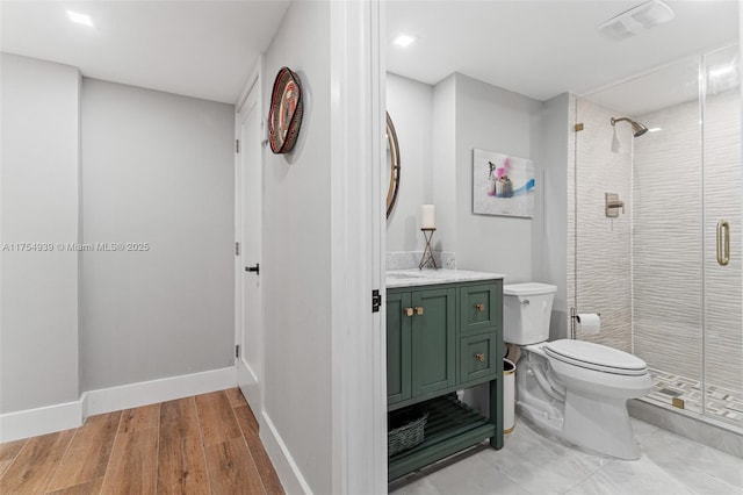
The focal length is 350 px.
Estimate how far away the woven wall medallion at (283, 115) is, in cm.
156.3
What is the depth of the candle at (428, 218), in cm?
225.8
